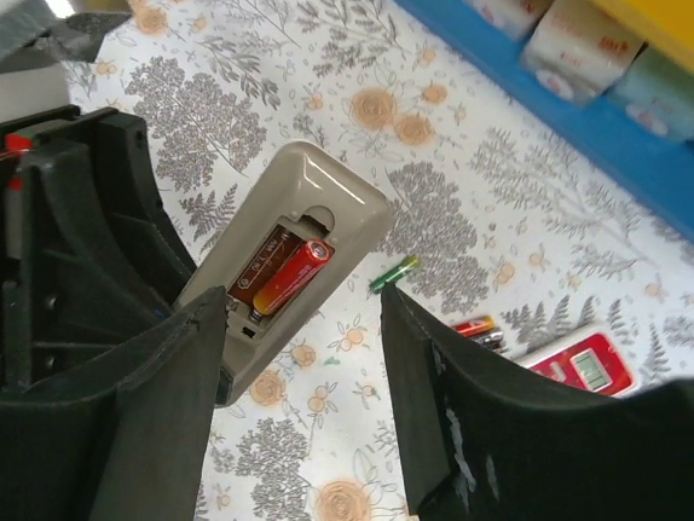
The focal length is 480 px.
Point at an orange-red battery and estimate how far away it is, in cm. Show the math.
Location: (313, 254)
Endpoints: (278, 269), (298, 290)
Size in pixels = √((298 − 278)² + (290 − 269)²) = 29 px
Physical size ≈ 1.1 cm
Distance from the camera = focal length × physical size / size in pixels = 480 × 1.1 / 29 = 18.2 cm
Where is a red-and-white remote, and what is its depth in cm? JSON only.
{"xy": [582, 360], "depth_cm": 34.2}
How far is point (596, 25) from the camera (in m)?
0.34
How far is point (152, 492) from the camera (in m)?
0.08
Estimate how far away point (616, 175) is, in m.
0.38
